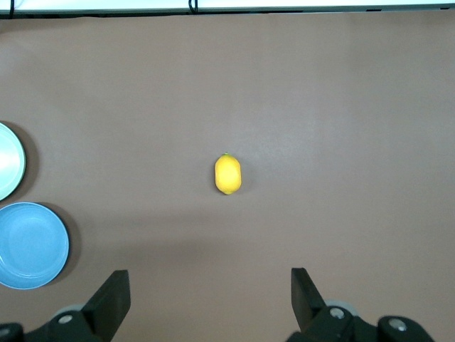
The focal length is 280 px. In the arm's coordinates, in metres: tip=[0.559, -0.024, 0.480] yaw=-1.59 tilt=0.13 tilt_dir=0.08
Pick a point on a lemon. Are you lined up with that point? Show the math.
Lemon: pixel (228, 174)
Spot straight below the gripper: (225, 200)
Gap right in the picture ≈ 0.009 m
Gap up in the picture ≈ 0.059 m
Picture right, in the arm's axes = (cos(yaw), sin(yaw)) = (cos(-1.59), sin(-1.59)) = (-0.019, -1.000)
Picture up, in the arm's axes = (-sin(yaw), cos(yaw)) = (1.000, -0.019)
Move = gap right · picture right + gap up · picture up = 0.009 · (-0.019, -1.000) + 0.059 · (1.000, -0.019) = (0.059, -0.010) m
Goal = tip + move = (0.559, -0.024) + (0.059, -0.010) = (0.618, -0.034) m
Length of the move = √(0.059² + (-0.010)²) = 0.060 m
Lined up (within 0.02 m)? 0.060 ≥ 0.02, so no
